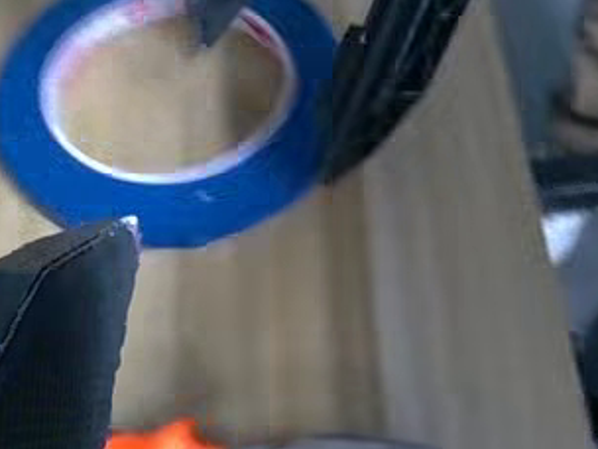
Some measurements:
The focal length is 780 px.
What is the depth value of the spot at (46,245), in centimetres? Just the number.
8.6

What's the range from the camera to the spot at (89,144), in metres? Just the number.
0.240

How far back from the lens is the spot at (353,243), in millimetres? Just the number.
218

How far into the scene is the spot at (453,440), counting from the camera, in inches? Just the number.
7.5

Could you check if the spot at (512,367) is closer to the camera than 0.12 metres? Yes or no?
No.

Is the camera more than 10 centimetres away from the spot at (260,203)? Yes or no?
Yes.

